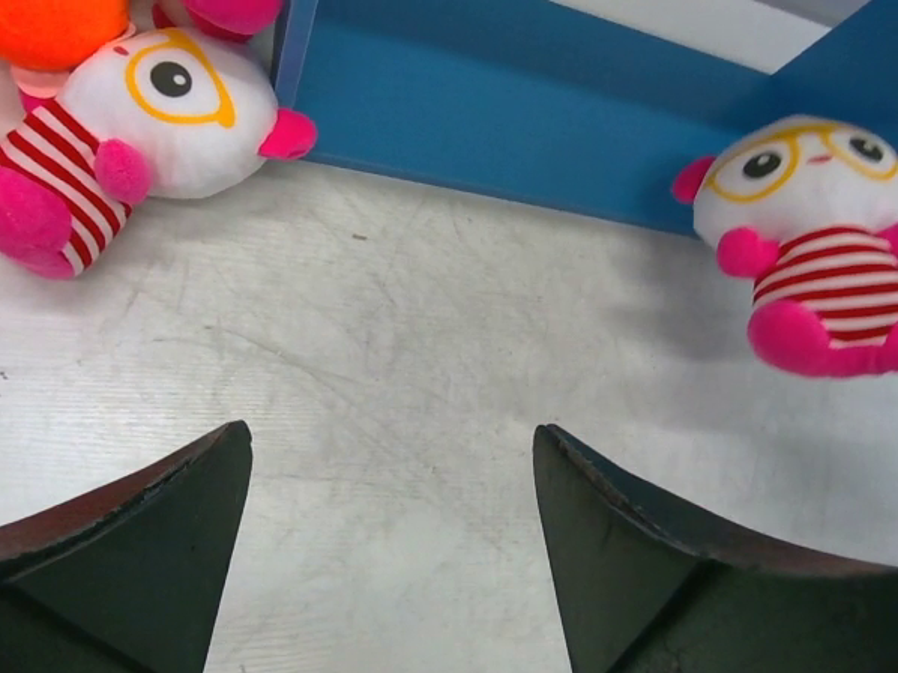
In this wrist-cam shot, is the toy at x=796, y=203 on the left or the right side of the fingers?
Going by the photo, right.
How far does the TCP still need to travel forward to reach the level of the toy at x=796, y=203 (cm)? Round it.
About 23cm along the axis.
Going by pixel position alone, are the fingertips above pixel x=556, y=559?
Yes.
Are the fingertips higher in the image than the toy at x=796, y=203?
No.
